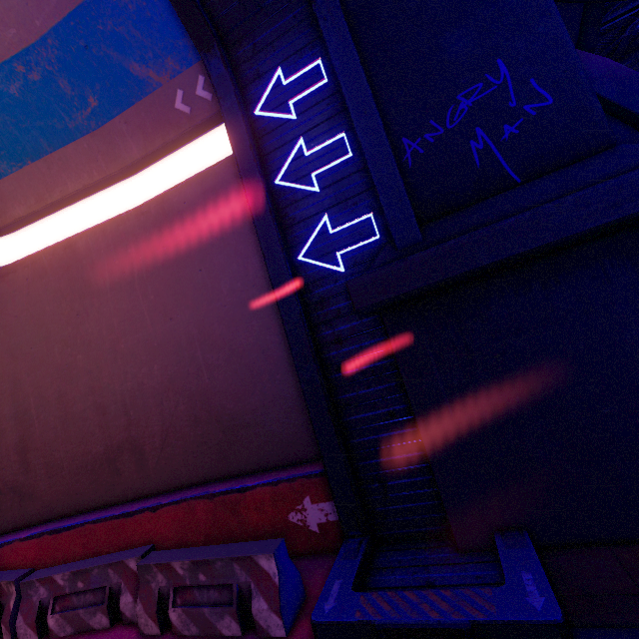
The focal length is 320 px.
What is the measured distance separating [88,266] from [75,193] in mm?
1691

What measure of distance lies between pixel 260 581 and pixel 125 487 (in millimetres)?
4611

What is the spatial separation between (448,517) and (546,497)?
121 centimetres

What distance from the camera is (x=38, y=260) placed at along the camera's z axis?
7.85 metres

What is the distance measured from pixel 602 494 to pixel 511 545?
1205 mm

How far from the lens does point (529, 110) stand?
439 centimetres

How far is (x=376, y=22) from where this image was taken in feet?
16.8

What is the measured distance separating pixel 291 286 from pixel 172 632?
5.26 m

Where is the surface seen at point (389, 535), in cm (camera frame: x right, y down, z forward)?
(108, 331, 489)

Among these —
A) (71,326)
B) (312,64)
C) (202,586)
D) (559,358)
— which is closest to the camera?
(559,358)

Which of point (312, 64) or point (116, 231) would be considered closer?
point (312, 64)

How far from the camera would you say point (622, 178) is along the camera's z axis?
11.4 ft

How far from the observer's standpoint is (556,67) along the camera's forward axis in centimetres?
428

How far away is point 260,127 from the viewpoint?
19.1ft

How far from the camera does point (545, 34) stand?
4328 mm

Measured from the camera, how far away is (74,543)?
656cm

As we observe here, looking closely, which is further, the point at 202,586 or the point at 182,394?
the point at 182,394

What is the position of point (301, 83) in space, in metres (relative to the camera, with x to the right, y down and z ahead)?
(-0.32, -4.09, 5.54)

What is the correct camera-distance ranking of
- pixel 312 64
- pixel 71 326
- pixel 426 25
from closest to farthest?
pixel 426 25
pixel 312 64
pixel 71 326

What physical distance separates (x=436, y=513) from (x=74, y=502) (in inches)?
311

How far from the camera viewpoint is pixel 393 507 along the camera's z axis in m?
4.88

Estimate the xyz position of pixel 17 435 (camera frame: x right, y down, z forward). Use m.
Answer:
(-7.24, 2.79, 7.66)

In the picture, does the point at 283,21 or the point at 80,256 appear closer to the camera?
the point at 283,21
